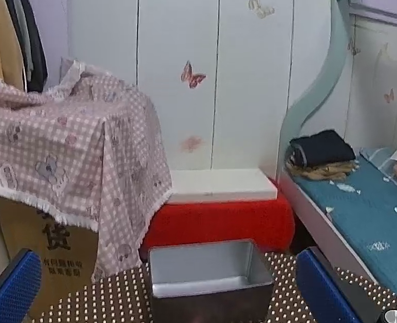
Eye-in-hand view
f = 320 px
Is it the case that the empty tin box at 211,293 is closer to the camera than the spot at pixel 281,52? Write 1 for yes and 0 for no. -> 1
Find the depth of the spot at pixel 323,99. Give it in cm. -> about 166 cm
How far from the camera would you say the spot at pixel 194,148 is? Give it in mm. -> about 1720 mm
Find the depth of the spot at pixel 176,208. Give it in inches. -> about 56 in
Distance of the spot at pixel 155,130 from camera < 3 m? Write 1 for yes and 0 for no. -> 1
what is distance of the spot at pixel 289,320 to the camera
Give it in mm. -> about 367 mm
